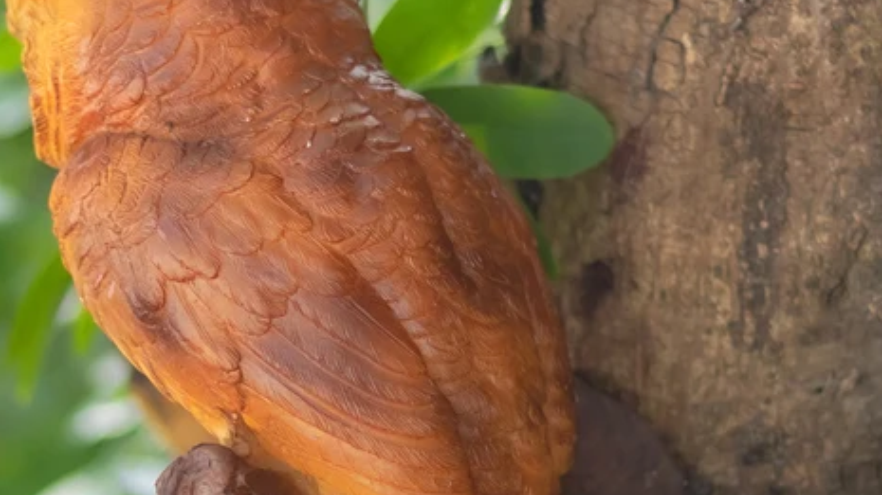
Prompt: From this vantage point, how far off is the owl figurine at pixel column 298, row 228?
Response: 39.7 cm.

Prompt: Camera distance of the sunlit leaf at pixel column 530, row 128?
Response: 44.0 cm.

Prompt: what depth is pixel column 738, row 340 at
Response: 43.9 cm.

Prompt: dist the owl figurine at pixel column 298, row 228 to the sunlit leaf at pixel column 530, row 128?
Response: 6.2 cm.

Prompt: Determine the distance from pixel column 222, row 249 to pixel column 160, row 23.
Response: 4.1 cm.

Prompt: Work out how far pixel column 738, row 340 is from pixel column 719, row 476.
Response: 2.6 cm.

